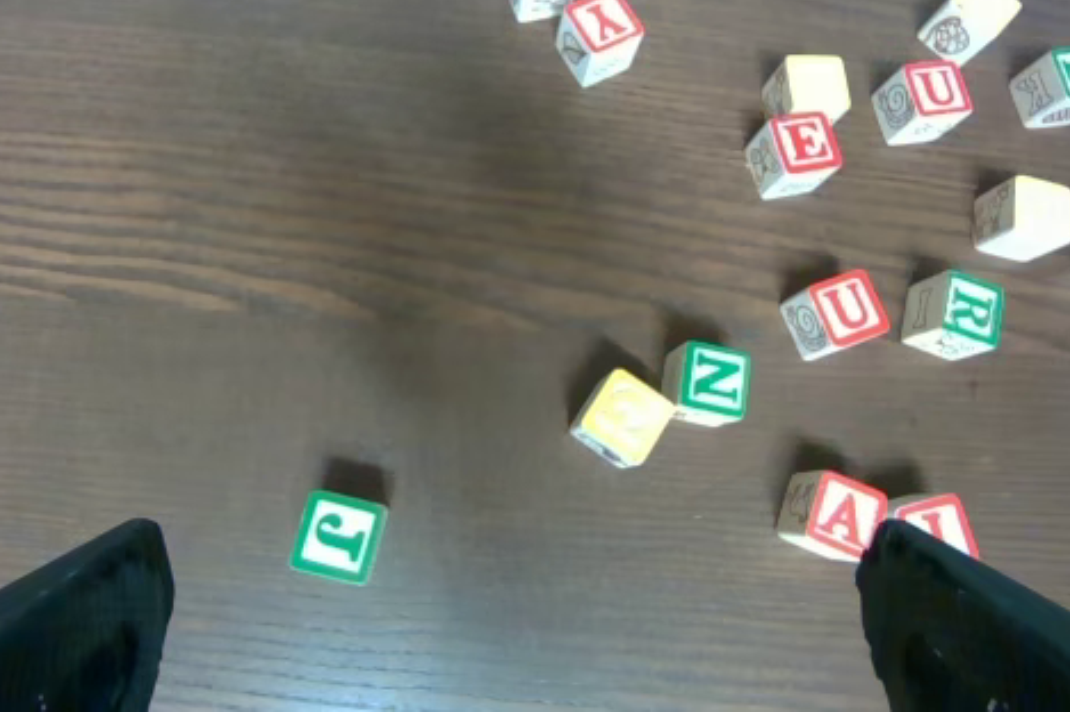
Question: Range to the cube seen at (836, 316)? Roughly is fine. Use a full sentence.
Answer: Measured from the camera, the cube seen at (836, 316) is 33 centimetres away.

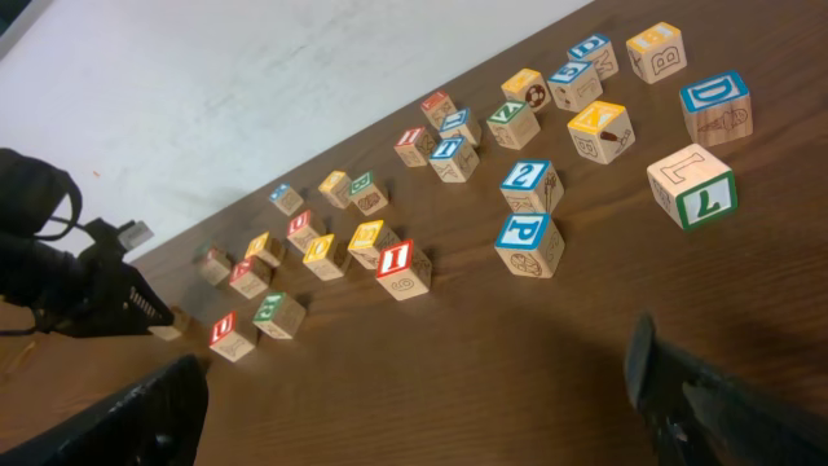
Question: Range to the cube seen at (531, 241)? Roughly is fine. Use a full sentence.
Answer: Measured from the camera, the cube seen at (531, 241) is 26 centimetres away.

